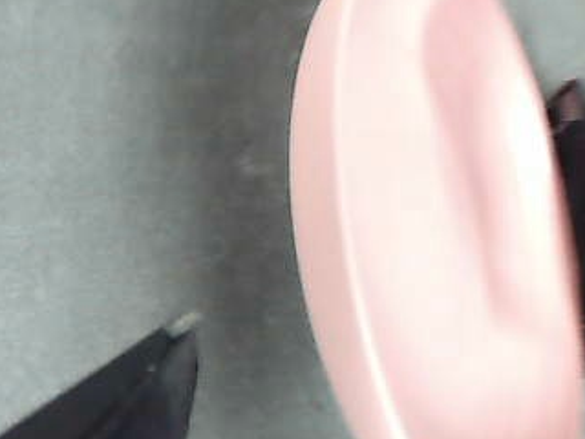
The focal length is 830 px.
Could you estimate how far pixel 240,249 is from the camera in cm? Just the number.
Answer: 35.6
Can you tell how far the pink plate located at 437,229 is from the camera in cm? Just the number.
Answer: 29.5
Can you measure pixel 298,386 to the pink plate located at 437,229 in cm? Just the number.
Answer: 9.6
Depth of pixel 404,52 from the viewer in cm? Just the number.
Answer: 28.6
